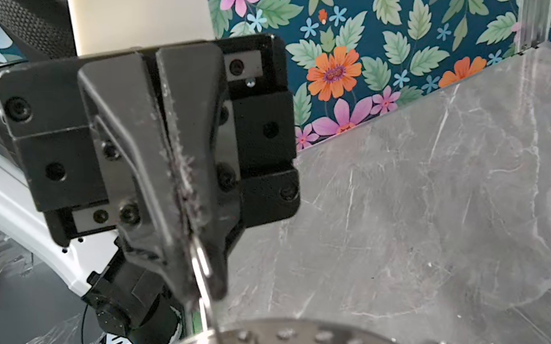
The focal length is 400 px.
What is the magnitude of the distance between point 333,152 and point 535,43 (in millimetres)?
448

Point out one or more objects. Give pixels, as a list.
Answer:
- small ring [203,262]

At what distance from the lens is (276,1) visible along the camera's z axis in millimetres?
672

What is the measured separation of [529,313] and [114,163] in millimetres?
446

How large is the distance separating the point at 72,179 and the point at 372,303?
408 millimetres

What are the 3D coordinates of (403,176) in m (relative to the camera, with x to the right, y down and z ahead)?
(0.190, 0.008, 0.615)

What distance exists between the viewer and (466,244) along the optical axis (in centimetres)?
50.0

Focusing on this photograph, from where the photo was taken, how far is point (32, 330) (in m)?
0.58

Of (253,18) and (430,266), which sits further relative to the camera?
(253,18)

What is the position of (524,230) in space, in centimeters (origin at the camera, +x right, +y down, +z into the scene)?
(29.4, 6.7, 49.3)

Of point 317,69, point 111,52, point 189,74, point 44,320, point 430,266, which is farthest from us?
point 317,69

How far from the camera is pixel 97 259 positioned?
1.364 feet

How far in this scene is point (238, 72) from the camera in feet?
0.53

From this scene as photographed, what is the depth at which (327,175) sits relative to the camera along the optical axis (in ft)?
2.19

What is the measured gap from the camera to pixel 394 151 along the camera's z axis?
664 mm

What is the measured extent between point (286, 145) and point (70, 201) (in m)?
0.09

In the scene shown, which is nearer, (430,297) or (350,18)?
(430,297)

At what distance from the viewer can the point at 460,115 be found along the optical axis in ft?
2.23
